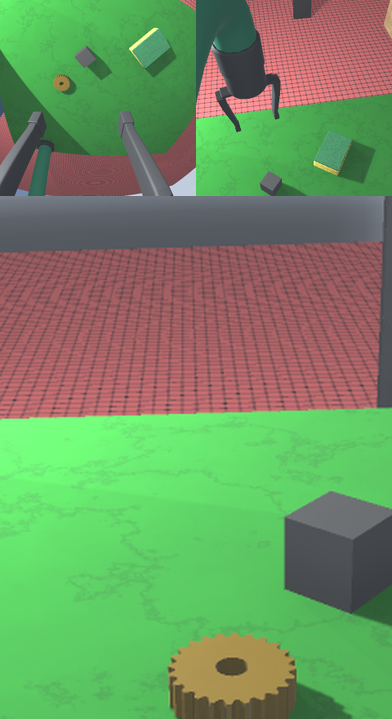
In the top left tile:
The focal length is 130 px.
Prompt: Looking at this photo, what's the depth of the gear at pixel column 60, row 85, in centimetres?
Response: It's about 39.6 cm away.

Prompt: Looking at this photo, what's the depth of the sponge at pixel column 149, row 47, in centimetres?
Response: It's about 33.6 cm away.

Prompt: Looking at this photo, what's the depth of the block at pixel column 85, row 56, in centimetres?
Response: It's about 32.9 cm away.

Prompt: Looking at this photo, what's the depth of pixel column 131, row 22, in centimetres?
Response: It's about 32.4 cm away.

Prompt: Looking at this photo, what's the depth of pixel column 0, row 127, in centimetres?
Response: It's about 142.8 cm away.

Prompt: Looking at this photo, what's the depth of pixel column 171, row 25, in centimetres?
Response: It's about 33.0 cm away.

